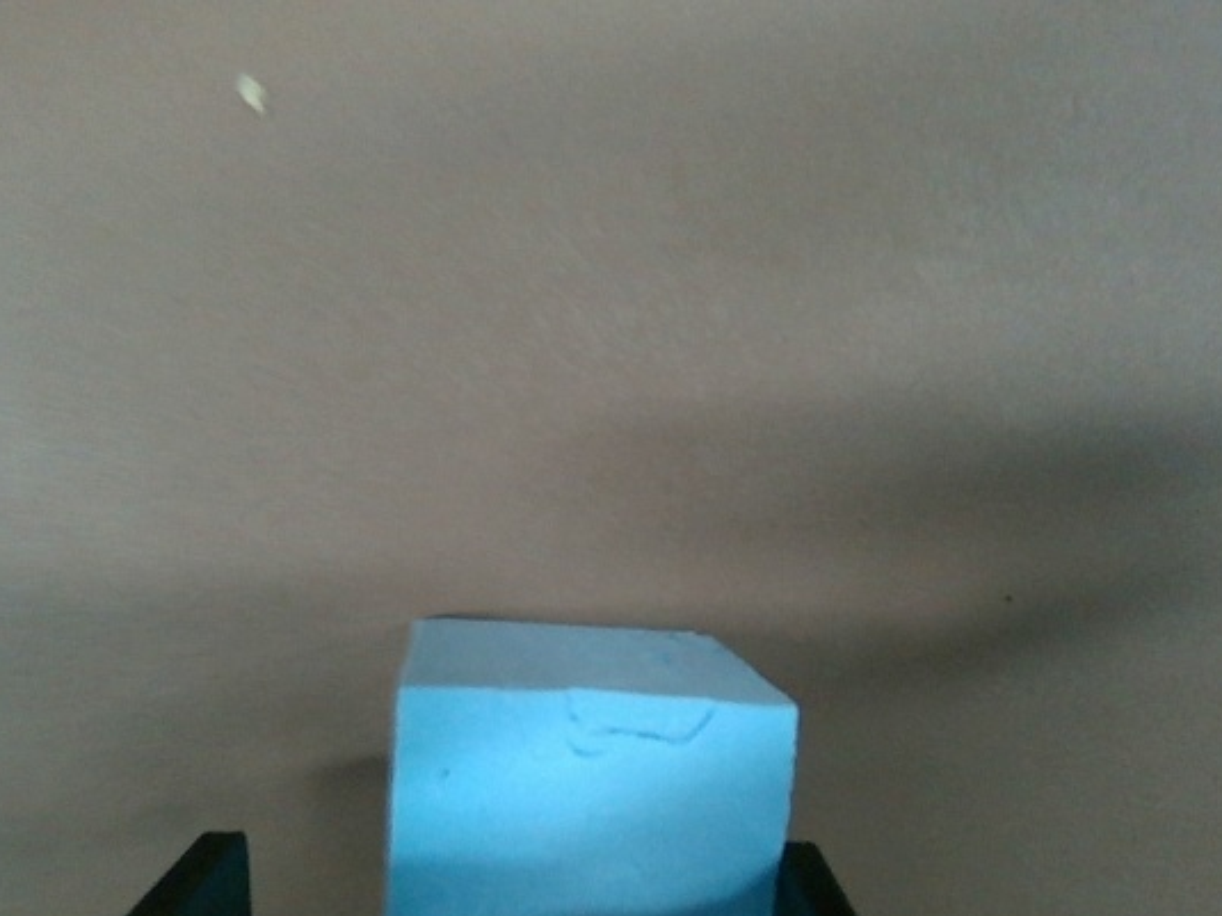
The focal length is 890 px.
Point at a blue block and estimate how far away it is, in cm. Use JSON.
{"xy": [592, 777], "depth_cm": 13.5}
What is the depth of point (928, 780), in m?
0.198
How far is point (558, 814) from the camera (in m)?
0.135
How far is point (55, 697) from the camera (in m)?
0.169
